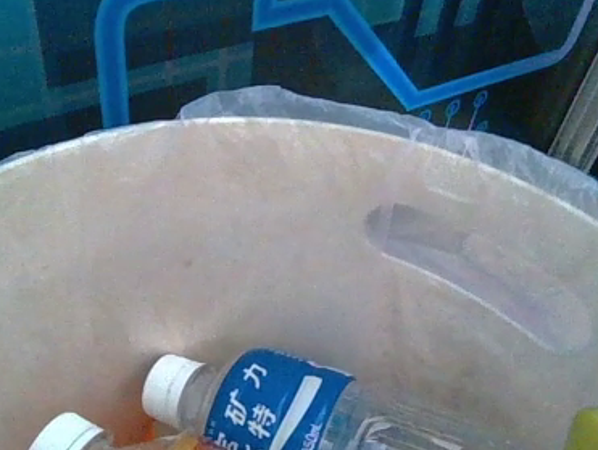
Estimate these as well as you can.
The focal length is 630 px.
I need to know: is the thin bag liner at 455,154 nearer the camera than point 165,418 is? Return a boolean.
true
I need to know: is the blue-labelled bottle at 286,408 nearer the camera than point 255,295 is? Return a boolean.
true
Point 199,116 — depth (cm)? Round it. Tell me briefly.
The depth of point 199,116 is 22 centimeters.
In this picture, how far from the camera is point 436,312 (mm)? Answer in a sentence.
The estimated depth of point 436,312 from the camera is 259 millimeters.
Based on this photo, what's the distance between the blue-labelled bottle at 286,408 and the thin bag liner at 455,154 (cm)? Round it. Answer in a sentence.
The 3D distance between the blue-labelled bottle at 286,408 and the thin bag liner at 455,154 comes to 11 centimeters.
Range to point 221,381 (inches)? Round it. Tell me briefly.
From the lens, point 221,381 is about 10 inches away.
